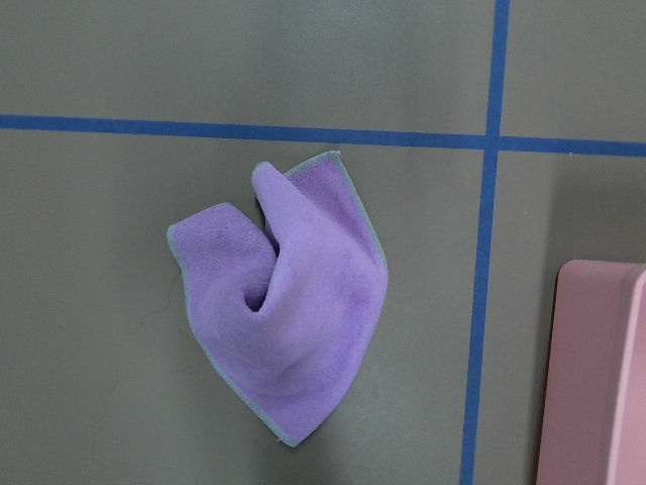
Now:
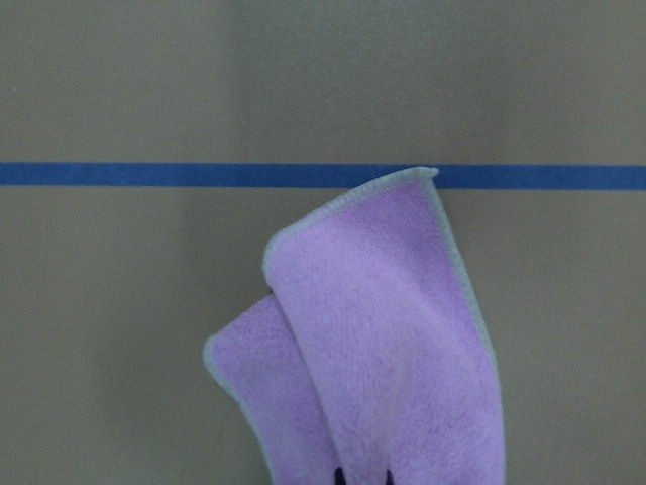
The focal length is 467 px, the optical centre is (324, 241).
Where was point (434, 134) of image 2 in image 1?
[303, 110]
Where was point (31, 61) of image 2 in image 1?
[72, 58]
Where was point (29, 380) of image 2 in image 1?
[50, 255]
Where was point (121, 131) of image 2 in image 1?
[122, 101]
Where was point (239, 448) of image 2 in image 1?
[182, 302]
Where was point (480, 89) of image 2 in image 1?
[329, 86]
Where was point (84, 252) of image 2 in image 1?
[93, 173]
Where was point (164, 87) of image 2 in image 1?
[149, 77]
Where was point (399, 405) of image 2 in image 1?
[272, 256]
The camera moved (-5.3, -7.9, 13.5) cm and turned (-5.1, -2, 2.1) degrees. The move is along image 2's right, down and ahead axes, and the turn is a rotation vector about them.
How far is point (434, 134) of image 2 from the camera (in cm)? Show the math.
Same point in image 1: (303, 110)
Lens distortion: small
Without the rotation = (303, 110) rotated by (5.1, 2, -2.1) degrees = (313, 65)
Parallax in x = 313 - 434 = -121 px
Pixels from centre = 313 - 324 = -11 px
Depth = (focal length × move right - pixels from centre × move ahead) / parallax = (467 × (-5.3) - (-11) × 13.5) / (-121) = (-2475.1 - (-148.5)) / (-121) = -2326.6 / (-121) = 19.2 cm
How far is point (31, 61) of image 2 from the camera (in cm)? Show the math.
Same point in image 1: (72, 58)
Lens distortion: small
Without the rotation = (72, 58) rotated by (5.1, 2, -2.1) degrees = (76, 22)
Parallax in x = 76 - 31 = 45 px
Pixels from centre = 76 - 324 = -248 px
Depth = (focal length × move right - pixels from centre × move ahead) / parallax = (467 × (-5.3) - (-248) × 13.5) / 45 = (-2475.1 - (-3348)) / 45 = 872.9 / 45 = 19.4 cm
